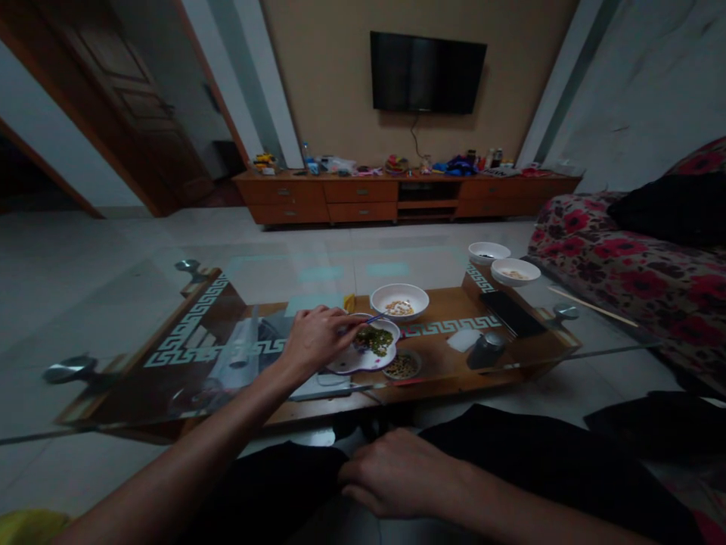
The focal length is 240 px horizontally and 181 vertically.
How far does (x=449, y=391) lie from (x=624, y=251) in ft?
3.122

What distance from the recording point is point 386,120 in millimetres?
1744

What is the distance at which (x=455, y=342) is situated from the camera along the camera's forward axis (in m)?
0.750

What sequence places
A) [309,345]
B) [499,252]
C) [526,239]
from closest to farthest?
[309,345] < [499,252] < [526,239]

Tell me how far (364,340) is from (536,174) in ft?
7.520

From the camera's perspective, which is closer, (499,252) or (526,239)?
(499,252)

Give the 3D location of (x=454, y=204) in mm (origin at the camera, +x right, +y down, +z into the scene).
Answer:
(744, -734, 1803)

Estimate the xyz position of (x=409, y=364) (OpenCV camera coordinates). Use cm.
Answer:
(14.5, 36.8, 69.4)

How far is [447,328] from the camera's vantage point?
0.460 metres

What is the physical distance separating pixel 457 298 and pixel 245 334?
800 millimetres

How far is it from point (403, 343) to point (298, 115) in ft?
6.888

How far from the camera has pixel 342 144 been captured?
1.865 metres

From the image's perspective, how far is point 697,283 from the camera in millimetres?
569

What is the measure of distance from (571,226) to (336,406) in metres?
1.325

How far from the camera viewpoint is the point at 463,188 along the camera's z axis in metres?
1.687

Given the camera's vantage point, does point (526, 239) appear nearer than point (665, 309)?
No

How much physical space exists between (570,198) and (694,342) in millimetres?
876

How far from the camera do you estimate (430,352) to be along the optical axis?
28.52 inches

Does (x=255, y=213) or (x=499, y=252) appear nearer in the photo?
(x=499, y=252)

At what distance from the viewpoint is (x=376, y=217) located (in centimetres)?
190.3

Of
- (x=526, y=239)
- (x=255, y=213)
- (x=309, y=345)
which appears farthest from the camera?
(x=526, y=239)

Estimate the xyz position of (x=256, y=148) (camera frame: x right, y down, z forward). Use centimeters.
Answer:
(-71.5, -114.5, 181.6)

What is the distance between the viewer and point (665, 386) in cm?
64.8
